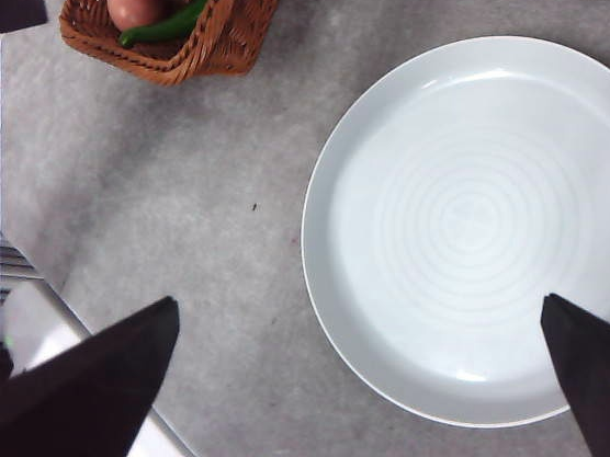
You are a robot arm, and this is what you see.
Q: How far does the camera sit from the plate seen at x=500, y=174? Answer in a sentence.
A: Seen from the camera, the plate lies at a depth of 247 millimeters.
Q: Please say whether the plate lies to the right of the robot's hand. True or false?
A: True.
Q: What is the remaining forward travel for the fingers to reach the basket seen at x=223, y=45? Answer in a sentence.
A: The axial distance from the jaws to the basket is 234 millimeters.
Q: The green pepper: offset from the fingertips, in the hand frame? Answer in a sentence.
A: Using the gripper's own axes, the move from the fingertips to the green pepper is 128 millimeters to the left, 56 millimeters up and 266 millimeters forward.
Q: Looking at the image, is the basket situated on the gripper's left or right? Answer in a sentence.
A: Relative to the end effector, the basket falls on the left.
